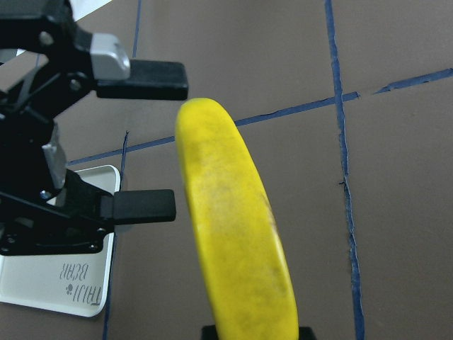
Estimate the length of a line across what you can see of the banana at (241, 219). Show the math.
Real span ≈ 3.3 cm
Edges: (194, 232), (271, 212)
Apparent span = √((271 − 194)² + (232 − 212)²) = 80 px
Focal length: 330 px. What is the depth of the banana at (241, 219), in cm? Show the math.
Distance from the camera = focal length × real span ÷ apparent span = 330 × 3.3 ÷ 80 = 13.6 cm
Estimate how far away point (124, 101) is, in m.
0.663
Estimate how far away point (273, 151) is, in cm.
45.6
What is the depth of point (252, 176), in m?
0.145
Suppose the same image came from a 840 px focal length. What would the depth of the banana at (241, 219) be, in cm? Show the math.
Distance from the camera = focal length × real span ÷ apparent span = 840 × 3.3 ÷ 80 = 34.6 cm
